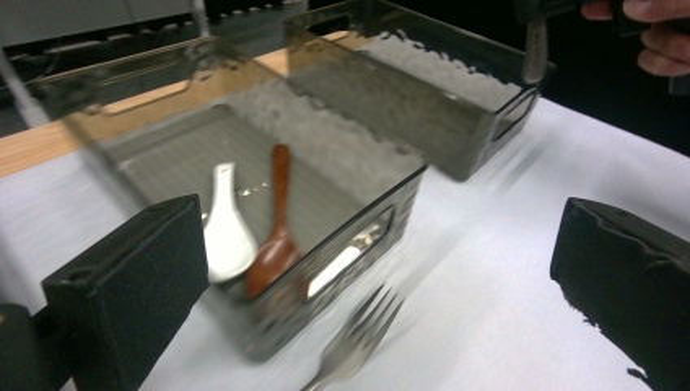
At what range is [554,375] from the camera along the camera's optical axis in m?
0.218

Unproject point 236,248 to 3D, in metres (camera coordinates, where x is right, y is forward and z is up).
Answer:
(-0.074, 0.243, -0.036)

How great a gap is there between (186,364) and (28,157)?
28.9 centimetres

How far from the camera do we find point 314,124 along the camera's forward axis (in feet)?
0.997

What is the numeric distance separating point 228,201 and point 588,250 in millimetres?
245

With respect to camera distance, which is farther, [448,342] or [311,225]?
[311,225]

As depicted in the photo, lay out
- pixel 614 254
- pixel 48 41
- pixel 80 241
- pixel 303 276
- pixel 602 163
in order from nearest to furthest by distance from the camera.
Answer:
pixel 614 254 → pixel 303 276 → pixel 80 241 → pixel 602 163 → pixel 48 41

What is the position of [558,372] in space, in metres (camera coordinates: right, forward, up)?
(0.134, 0.219, -0.110)

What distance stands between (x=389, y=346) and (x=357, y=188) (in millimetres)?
133

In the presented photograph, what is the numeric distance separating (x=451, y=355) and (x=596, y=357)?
0.097 m

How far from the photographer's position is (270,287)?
16.0cm

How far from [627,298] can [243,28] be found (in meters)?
2.336

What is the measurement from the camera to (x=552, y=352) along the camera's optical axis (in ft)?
0.747

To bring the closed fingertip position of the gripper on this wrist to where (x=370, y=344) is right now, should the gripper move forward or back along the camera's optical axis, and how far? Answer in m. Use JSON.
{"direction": "forward", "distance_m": 0.108}

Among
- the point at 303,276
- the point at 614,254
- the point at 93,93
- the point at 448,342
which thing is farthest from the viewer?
the point at 93,93

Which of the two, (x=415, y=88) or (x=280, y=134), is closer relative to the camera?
(x=415, y=88)

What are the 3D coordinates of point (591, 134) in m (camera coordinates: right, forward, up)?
(0.294, 0.418, 0.074)

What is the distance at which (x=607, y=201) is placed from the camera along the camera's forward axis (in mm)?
338

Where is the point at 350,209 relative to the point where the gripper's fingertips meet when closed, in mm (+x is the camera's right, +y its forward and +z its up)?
(-5, 188, -4)

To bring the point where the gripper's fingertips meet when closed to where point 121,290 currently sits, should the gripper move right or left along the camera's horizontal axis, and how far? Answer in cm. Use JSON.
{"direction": "left", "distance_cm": 4.7}

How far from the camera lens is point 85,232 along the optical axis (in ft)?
0.862

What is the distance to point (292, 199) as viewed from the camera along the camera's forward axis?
0.303 m

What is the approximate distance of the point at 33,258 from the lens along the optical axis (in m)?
0.245

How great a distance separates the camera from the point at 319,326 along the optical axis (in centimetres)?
22.7

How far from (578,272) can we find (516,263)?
218 mm

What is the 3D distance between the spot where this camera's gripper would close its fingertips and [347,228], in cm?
7.7

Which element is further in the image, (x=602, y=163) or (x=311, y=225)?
(x=602, y=163)
